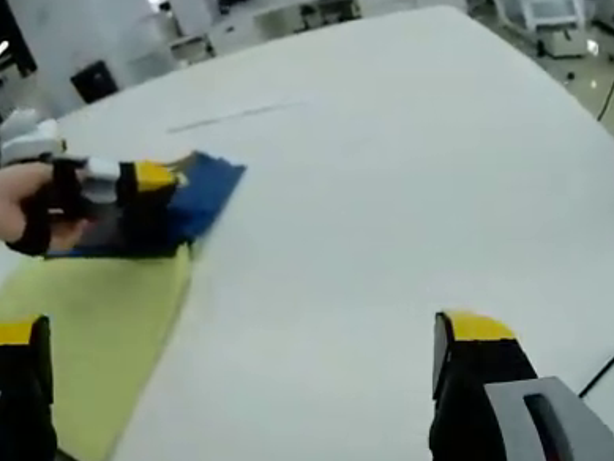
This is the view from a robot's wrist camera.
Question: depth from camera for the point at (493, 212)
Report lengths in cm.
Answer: Approximately 26.8 centimetres

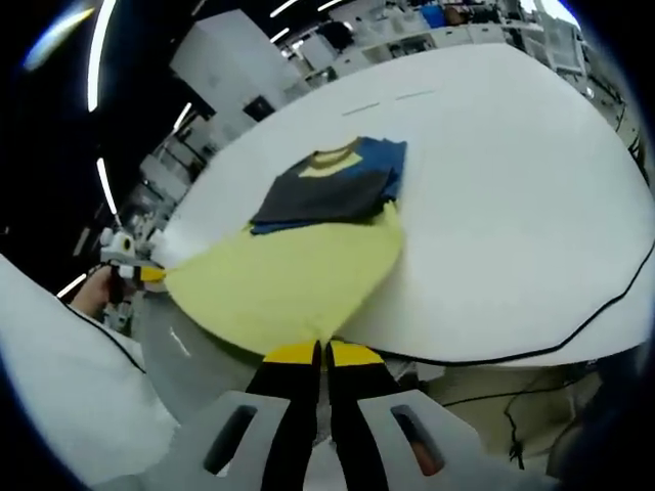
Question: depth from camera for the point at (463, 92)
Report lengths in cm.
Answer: Approximately 32.5 centimetres

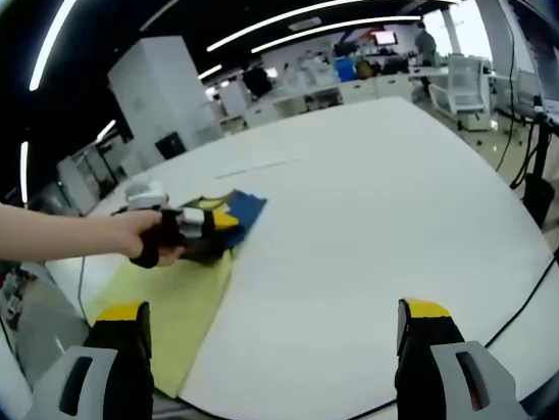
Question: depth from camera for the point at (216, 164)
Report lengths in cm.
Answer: Approximately 82.7 centimetres

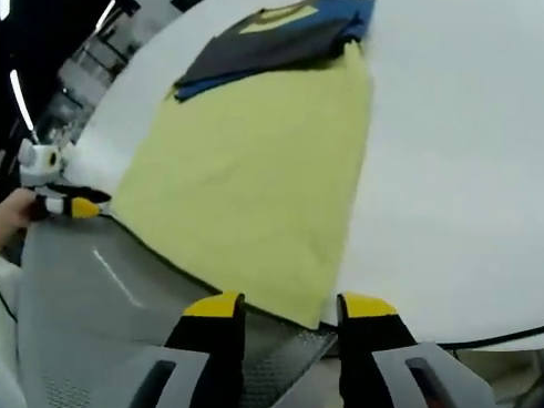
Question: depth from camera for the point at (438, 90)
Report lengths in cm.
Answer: Approximately 13.0 centimetres

